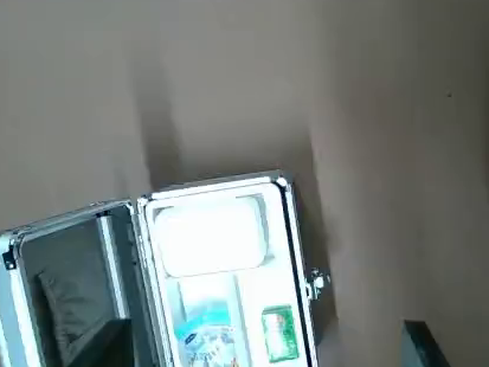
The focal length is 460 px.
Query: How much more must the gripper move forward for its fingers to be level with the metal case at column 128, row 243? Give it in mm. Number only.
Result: 317
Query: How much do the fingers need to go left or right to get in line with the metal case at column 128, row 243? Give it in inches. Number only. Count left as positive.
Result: +6.7
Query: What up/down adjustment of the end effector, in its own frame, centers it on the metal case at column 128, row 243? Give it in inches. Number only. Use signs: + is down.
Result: +2.3
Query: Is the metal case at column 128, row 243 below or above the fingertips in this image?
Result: above
